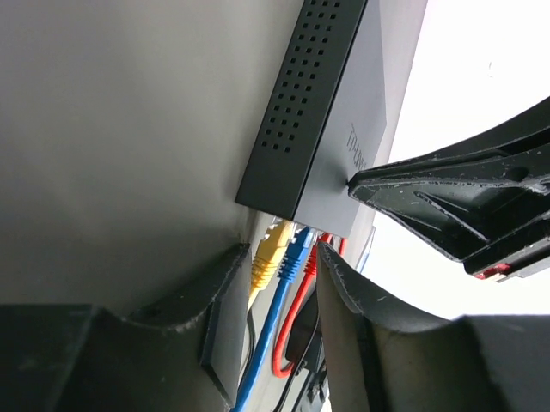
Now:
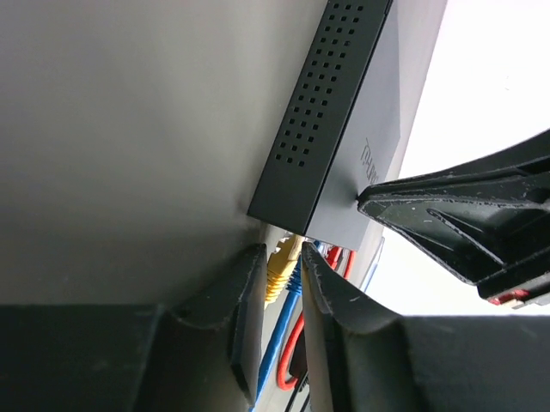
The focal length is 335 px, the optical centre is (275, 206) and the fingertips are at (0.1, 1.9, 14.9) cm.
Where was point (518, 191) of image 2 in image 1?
[498, 171]
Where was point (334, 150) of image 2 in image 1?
[319, 135]
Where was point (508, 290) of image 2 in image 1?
[491, 265]
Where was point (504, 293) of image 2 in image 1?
[488, 268]
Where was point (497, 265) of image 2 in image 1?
[481, 242]
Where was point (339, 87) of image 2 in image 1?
[322, 73]
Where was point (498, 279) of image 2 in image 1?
[482, 255]
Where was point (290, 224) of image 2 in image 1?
[278, 210]
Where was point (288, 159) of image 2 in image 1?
[274, 145]
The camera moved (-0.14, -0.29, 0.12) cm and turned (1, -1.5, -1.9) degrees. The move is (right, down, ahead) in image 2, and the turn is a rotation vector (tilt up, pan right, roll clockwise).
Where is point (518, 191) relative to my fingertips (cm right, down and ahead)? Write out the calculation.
Match in image 1: (498, 171)
Lens distortion: small
Without the rotation = (498, 171) rotated by (-1, 1.5, 1.9) degrees = (512, 184)
Shift in y = 184 - 191 = -7 px, too small to triangulate
Depth ~ 15.4 cm
Right of the camera ~ 11.5 cm
Down from the camera ~ -0.7 cm
Offset = (right, down, depth) - fingertips = (11.5, -0.7, 15.4) - (0.1, 1.9, 14.9) = (11.4, -2.6, 0.5) cm
Would closing now pinch that exact spot? no
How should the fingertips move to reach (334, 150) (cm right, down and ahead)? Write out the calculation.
Match in image 1: (319, 135)
Lens distortion: small
Without the rotation = (319, 135) rotated by (-1, 1.5, 1.9) degrees = (330, 142)
Shift in y = 142 - 150 = -8 px, too small to triangulate
Depth ~ 13.6 cm
Right of the camera = (x - centre x) * depth / focal length = (334 - 275) * 13.6 / 335 = 2.4 cm
Down from the camera = (y - centre y) * depth / focal length = (150 - 206) * 13.6 / 335 = -2.3 cm
Offset = (right, down, depth) - fingertips = (2.4, -2.3, 13.6) - (0.1, 1.9, 14.9) = (2.3, -4.2, -1.3) cm
Would closing now pinch that exact spot? no
